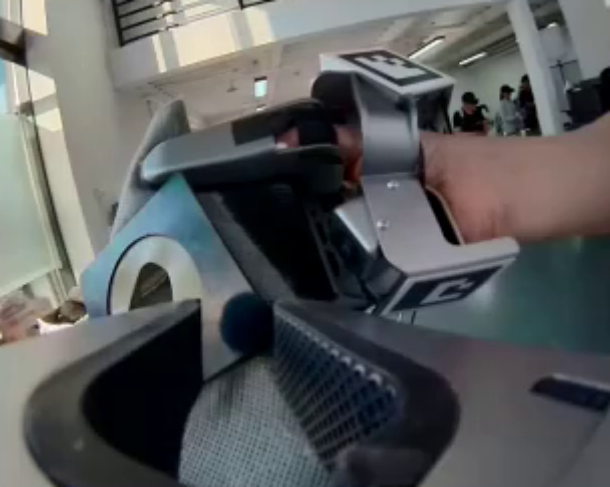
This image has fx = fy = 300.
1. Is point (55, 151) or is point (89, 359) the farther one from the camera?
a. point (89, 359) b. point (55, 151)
b
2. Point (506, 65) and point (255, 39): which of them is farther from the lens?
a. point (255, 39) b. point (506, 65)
b
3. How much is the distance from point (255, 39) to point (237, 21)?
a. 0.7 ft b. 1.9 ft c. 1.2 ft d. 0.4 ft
a
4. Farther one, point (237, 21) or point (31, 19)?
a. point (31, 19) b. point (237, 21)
b
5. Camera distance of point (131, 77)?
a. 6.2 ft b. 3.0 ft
a
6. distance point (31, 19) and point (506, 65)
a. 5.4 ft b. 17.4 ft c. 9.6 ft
b
